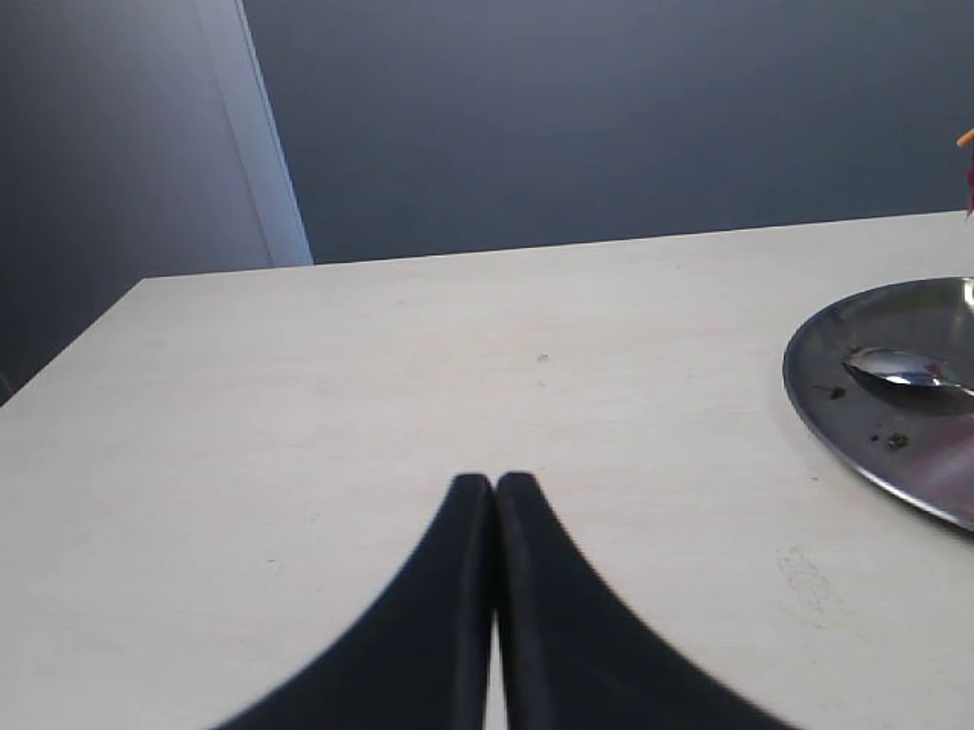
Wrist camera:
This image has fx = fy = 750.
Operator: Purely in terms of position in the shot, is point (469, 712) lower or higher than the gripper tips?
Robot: lower
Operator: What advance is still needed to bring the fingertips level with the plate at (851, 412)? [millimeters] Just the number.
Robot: 286
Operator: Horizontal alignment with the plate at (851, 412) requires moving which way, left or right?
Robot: right
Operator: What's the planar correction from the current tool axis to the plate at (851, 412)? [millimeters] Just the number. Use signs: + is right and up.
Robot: [208, -123]
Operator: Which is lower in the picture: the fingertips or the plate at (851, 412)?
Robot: the fingertips
